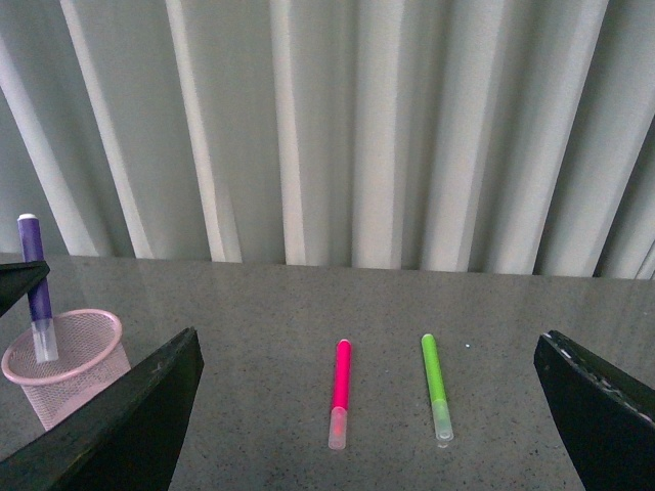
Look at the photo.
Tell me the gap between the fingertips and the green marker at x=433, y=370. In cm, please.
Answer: 36.6
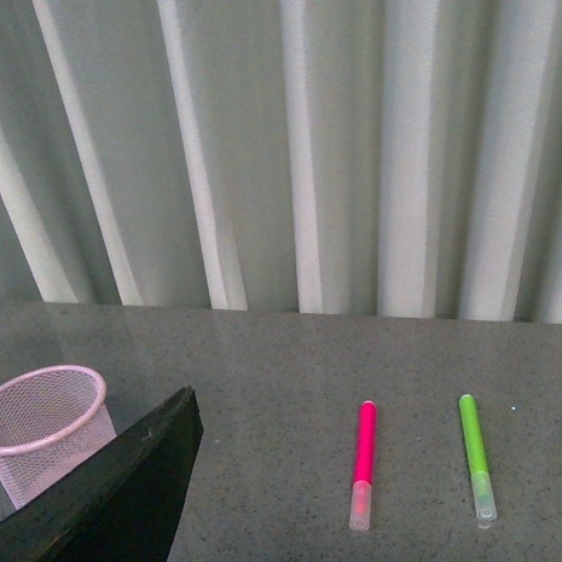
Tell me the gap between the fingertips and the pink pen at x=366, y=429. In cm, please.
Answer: 36.3
